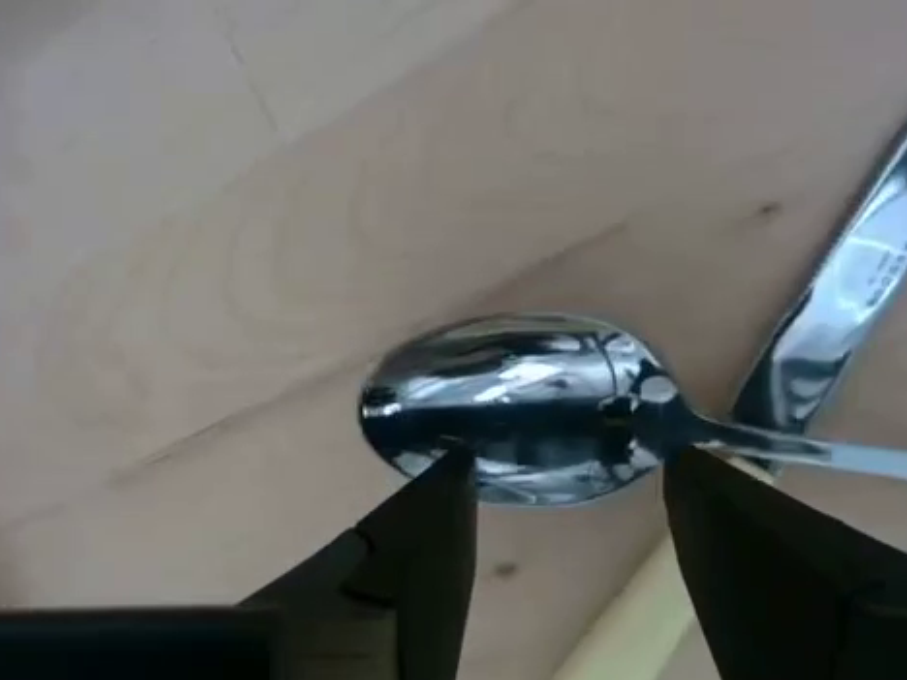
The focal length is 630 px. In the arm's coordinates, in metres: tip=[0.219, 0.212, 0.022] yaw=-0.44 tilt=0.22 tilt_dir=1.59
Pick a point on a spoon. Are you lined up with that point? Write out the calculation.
Spoon: pixel (512, 405)
Where the gripper would land: (565, 456)
Gap right in the image ≈ -0.010 m
Gap up in the image ≈ 0.010 m
Image right, in the arm's axes = (cos(yaw), sin(yaw)) = (cos(-0.44), sin(-0.44)) = (0.905, -0.426)
Image up, in the arm's axes = (-sin(yaw), cos(yaw)) = (0.426, 0.905)
Move = gap right × image right + gap up × image up = -0.010 × (0.905, -0.426) + 0.010 × (0.426, 0.905) = (-0.005, 0.013) m
Goal = tip + move = (0.219, 0.212) + (-0.005, 0.013) = (0.214, 0.225) m
Length of the move = √((-0.005)² + 0.013²) = 0.014 m
Lined up (within 0.02 m)? 0.014 < 0.02, so yes
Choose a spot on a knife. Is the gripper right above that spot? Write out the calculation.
Knife: pixel (890, 252)
Where the gripper would land: (565, 456)
Gap right in the image ≈ 0.064 m
Gap up in the image ≈ 0.037 m
Image right, in the arm's axes = (cos(yaw), sin(yaw)) = (cos(-0.44), sin(-0.44)) = (0.905, -0.426)
Image up, in the arm's axes = (-sin(yaw), cos(yaw)) = (0.426, 0.905)
Move = gap right × image right + gap up × image up = 0.064 × (0.905, -0.426) + 0.037 × (0.426, 0.905) = (0.074, 0.006) m
Goal = tip + move = (0.219, 0.212) + (0.074, 0.006) = (0.293, 0.218) m
Length of the move = √(0.074² + 0.006²) = 0.074 m
Lined up (within 0.02 m)? 0.074 ≥ 0.02, so no
